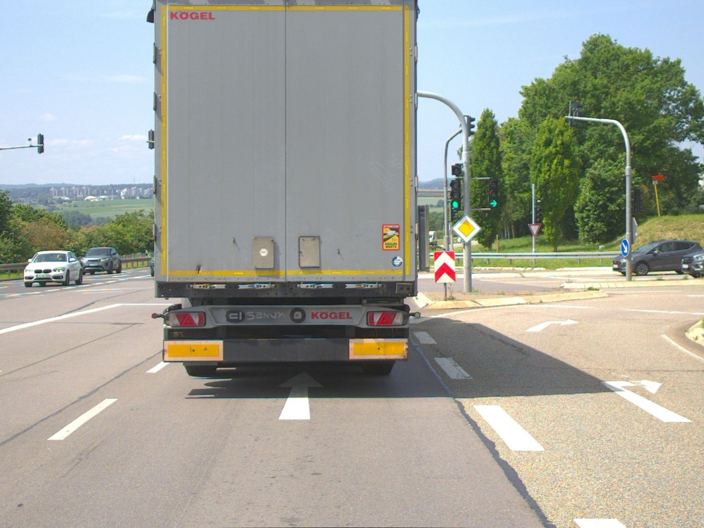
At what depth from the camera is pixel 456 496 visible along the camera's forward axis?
920 cm

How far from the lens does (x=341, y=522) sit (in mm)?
8517

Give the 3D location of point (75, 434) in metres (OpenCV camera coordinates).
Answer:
(-2.23, 1.36, 12.13)

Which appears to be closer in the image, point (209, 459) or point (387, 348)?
point (209, 459)

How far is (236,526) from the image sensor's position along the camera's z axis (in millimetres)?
8173

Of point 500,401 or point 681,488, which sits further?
point 500,401

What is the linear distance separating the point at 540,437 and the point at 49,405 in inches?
192

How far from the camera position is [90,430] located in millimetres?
12432

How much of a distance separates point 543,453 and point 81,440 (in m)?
3.58

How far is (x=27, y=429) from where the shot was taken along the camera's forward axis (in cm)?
1244

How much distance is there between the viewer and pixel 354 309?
16.8 metres

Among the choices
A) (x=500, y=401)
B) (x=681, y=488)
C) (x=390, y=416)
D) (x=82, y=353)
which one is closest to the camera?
(x=681, y=488)

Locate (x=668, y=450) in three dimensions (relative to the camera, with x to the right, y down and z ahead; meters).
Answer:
(2.40, 1.40, 11.45)

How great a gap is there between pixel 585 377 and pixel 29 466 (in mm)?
8596

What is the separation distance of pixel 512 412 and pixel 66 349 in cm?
945

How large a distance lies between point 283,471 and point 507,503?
1.90 meters

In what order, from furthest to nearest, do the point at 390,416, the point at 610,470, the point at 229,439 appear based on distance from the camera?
1. the point at 390,416
2. the point at 229,439
3. the point at 610,470

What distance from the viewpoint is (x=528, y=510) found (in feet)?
28.6

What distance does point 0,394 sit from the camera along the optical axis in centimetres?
1522

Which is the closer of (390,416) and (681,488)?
(681,488)

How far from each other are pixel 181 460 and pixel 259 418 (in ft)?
8.43

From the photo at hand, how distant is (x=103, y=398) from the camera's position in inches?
590

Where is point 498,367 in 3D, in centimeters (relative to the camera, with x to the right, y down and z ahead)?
(184, 128, 1892)
